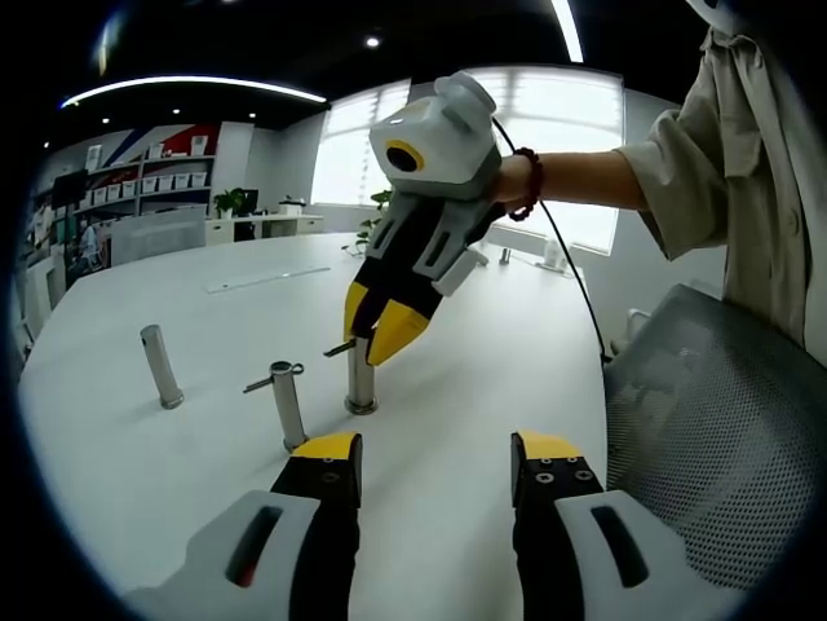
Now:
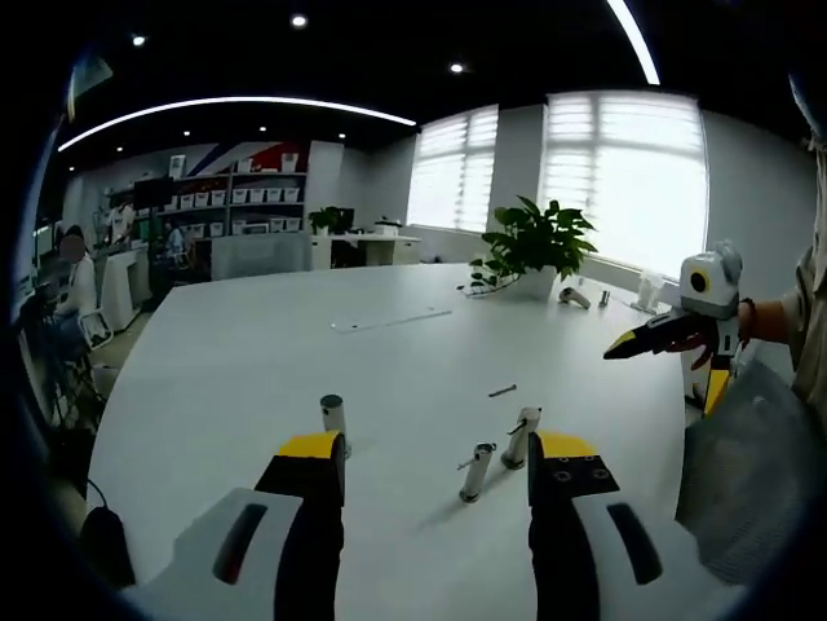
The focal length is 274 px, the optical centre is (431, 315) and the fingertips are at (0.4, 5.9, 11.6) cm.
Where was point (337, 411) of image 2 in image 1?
[156, 340]
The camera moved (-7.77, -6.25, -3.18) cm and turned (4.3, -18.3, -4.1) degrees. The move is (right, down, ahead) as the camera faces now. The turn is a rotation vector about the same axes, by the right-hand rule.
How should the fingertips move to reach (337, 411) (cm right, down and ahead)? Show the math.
Match in image 1: (156, 340)
Lens distortion: too large to triangulate
Depth ≈ 20.7 cm
Right of the camera ≈ -7.8 cm
Down from the camera ≈ 7.9 cm
From the fingertips = (right, down, depth) - fingertips = (-7.8, 7.9, 20.7) - (0.4, 5.9, 11.6) = (-8.2, 2.0, 9.1) cm
If I closed now, would that point be between the fingertips? no
